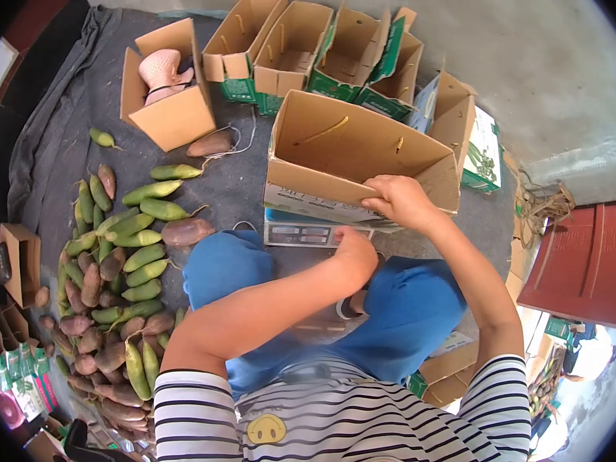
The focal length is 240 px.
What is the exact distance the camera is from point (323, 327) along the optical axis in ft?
2.441

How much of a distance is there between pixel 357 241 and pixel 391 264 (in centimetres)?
32.3

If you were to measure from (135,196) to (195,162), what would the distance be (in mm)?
242

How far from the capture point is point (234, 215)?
721mm

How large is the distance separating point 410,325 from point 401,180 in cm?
25.3

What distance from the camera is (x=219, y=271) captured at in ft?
0.887

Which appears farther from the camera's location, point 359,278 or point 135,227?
point 135,227

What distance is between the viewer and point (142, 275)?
2.101 ft

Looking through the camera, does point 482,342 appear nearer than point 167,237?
Yes

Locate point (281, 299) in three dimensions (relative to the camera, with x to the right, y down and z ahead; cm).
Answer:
(-3.1, 7.9, 26.5)

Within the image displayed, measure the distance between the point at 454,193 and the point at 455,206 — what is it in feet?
0.099

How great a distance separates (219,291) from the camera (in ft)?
0.867

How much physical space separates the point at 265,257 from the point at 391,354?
0.300m

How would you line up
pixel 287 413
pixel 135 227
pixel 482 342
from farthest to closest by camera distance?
pixel 135 227 > pixel 482 342 > pixel 287 413

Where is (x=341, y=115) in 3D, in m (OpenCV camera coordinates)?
(0.062, -0.213, 0.398)

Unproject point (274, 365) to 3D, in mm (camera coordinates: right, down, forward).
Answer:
(-60, 238, 370)

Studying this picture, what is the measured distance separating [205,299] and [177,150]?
65.9 centimetres

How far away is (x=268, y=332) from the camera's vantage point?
10.16 inches

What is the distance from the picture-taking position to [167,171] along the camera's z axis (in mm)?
652

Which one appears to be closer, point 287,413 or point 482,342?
point 287,413

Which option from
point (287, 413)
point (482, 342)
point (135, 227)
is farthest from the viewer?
point (135, 227)

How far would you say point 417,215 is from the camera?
0.308m

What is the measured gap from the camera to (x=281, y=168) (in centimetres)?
33.5
